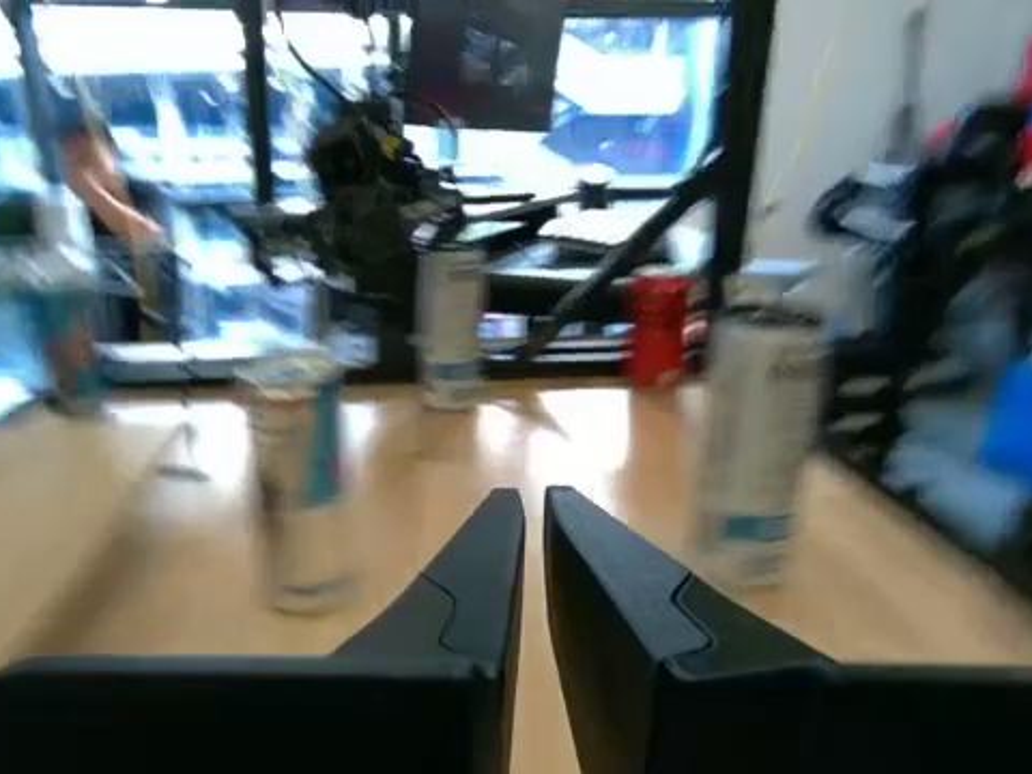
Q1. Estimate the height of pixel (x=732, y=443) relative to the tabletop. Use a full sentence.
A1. Pixel (x=732, y=443) is 9.0 centimetres above the tabletop.

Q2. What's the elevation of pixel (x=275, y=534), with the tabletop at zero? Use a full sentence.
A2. Relative to the tabletop, the height of pixel (x=275, y=534) is 4.7 centimetres.

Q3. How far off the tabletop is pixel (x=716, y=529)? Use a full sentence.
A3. Measured up from the tabletop, pixel (x=716, y=529) is at 3.7 centimetres.

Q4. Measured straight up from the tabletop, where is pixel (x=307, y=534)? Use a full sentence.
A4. Relative to the tabletop, the height of pixel (x=307, y=534) is 4.7 centimetres.

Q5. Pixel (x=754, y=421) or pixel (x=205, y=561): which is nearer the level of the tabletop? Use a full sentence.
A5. The one that's lower is pixel (x=205, y=561).

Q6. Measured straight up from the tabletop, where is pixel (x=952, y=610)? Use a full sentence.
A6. Relative to the tabletop, the height of pixel (x=952, y=610) is 0.0 centimetres.

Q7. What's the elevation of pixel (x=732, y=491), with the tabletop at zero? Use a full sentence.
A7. Relative to the tabletop, the height of pixel (x=732, y=491) is 6.2 centimetres.

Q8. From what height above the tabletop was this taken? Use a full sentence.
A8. The camera is 24.3 centimetres above the tabletop.

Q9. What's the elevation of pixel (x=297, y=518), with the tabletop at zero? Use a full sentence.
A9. Relative to the tabletop, the height of pixel (x=297, y=518) is 5.8 centimetres.

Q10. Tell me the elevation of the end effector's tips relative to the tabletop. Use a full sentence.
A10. The tool tip's height over the tabletop is 18.7 centimetres.

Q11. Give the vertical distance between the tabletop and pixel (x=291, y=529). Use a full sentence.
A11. Relative to the tabletop, the height of pixel (x=291, y=529) is 5.1 centimetres.

